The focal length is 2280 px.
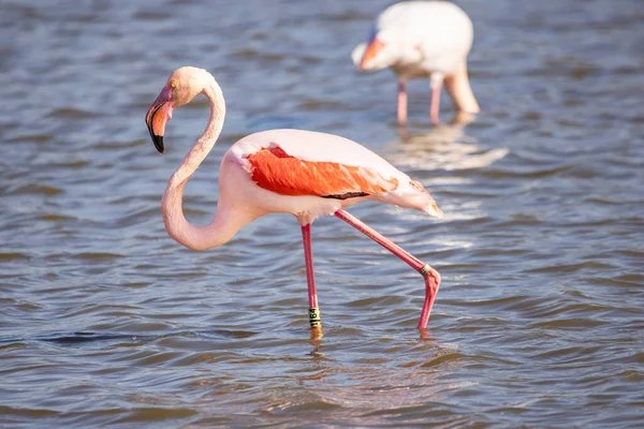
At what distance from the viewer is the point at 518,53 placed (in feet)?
92.1

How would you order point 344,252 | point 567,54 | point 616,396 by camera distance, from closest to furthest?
point 616,396 < point 344,252 < point 567,54

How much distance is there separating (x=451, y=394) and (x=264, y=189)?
1734mm

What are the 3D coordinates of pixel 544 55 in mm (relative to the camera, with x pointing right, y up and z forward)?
(2711, 1940, 27719)

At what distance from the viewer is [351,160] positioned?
468 inches

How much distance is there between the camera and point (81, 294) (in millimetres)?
13953

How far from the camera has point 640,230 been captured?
15844 millimetres

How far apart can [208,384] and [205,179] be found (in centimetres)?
841

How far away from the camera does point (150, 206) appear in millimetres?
17766

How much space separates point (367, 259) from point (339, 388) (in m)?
4.68

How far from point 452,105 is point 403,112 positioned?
1.96 meters

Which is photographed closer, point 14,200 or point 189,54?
point 14,200

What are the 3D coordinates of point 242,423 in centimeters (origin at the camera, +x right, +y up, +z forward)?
(-35, -92, 1002)

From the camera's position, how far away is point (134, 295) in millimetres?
13937

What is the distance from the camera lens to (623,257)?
14.7 m

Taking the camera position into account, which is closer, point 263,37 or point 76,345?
point 76,345

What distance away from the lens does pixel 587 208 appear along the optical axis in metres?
17.1

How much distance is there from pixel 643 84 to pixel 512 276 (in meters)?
11.0

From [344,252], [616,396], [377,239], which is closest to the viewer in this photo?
[616,396]

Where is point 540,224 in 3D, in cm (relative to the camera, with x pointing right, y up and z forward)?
(158, -7, 1642)

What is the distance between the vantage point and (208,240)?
1202 cm

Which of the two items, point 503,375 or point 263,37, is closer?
point 503,375

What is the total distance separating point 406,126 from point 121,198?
16.8 feet
